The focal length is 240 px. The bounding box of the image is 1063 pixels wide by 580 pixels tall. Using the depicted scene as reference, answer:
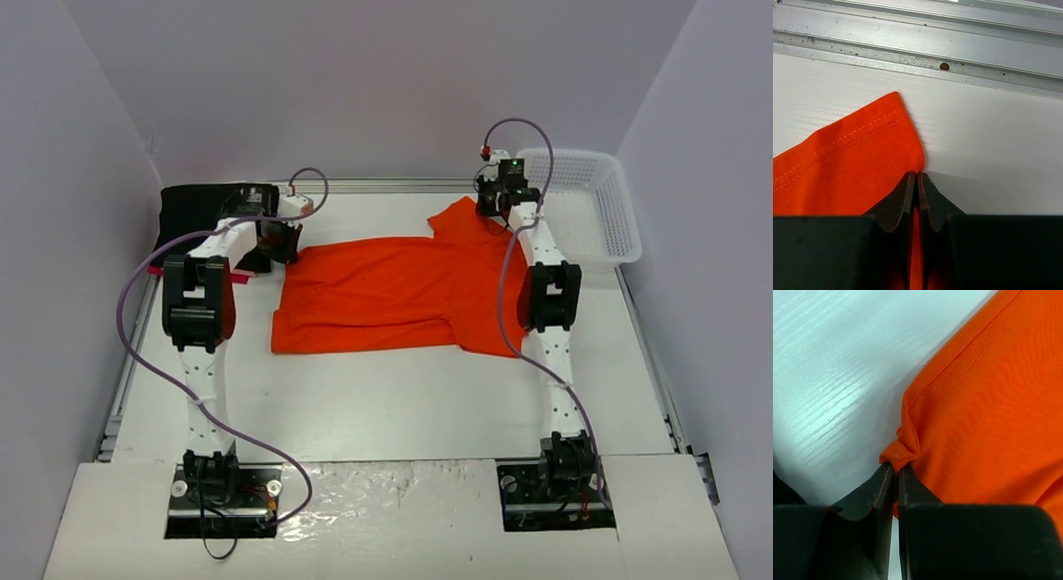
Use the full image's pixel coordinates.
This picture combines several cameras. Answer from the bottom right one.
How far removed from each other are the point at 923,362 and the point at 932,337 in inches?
0.56

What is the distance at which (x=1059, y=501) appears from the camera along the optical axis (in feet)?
0.551

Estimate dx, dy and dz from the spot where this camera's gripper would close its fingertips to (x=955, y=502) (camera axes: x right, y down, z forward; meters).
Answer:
(0.037, 0.025, 0.006)

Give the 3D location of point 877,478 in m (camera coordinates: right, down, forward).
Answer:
(-0.019, 0.020, 0.107)

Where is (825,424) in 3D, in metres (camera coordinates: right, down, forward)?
(-0.054, -0.006, 0.136)

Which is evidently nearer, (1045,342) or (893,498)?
(893,498)

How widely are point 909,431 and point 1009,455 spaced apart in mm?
69

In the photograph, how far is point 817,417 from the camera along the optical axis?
13.5 centimetres

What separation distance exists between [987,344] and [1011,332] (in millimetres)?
15

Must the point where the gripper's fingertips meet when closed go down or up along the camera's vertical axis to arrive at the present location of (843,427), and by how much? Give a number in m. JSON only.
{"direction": "up", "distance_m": 0.024}

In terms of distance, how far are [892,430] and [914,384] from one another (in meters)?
0.031

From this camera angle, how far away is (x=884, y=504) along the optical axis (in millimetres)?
81

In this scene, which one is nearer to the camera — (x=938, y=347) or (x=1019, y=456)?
(x=938, y=347)

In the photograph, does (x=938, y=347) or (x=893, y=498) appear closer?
(x=893, y=498)

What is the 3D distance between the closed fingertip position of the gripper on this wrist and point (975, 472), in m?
0.050

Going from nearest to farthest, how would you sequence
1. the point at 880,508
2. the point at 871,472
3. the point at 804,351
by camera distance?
the point at 880,508
the point at 804,351
the point at 871,472

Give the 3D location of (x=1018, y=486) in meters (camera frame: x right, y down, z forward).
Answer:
(0.068, 0.035, 0.162)

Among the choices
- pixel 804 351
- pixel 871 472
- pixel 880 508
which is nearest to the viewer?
pixel 880 508

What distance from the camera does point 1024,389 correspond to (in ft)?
0.489

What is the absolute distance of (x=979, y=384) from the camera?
141 mm

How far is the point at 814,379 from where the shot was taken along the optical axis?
0.426 feet

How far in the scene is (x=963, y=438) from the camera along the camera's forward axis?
147mm

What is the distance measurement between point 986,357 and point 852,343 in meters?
0.076

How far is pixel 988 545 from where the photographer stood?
1.23 inches

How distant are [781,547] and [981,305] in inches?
5.72

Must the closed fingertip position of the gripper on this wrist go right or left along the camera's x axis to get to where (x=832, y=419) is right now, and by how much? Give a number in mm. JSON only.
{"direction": "left", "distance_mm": 37}

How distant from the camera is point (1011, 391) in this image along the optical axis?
147 millimetres
